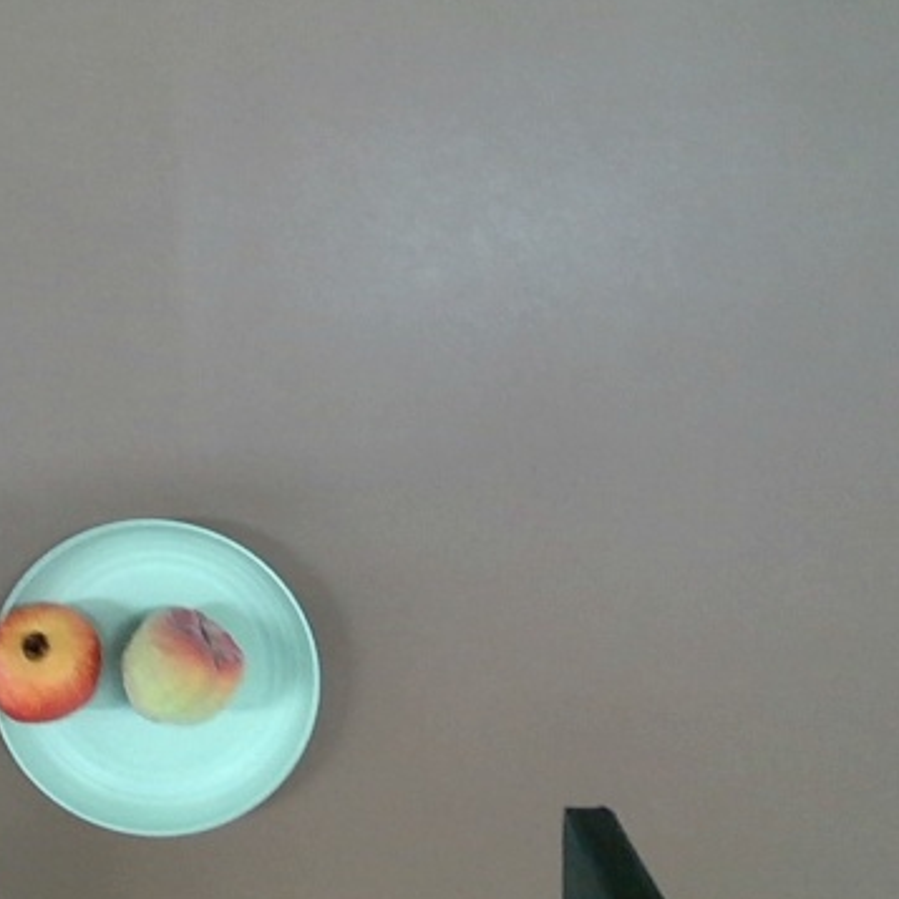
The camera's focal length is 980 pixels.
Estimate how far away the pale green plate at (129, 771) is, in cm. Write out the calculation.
Real size ~ 22.2 cm
Opposite edges: (145, 835), (174, 521)
Size in the image = sqrt((174 - 145)**2 + (835 - 521)**2) = 315 px
Depth = focal length * real size / size in the image = 980 * 22.2 / 315 = 69.1 cm
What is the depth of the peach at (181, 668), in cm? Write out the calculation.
Real size ~ 7.4 cm
Opposite edges: (153, 718), (210, 618)
Size in the image = sqrt((210 - 153)**2 + (718 - 618)**2) = 115 px
Depth = focal length * real size / size in the image = 980 * 7.4 / 115 = 63.1 cm
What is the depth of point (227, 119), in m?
0.636
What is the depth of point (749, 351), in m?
0.661
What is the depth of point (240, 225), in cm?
64.5
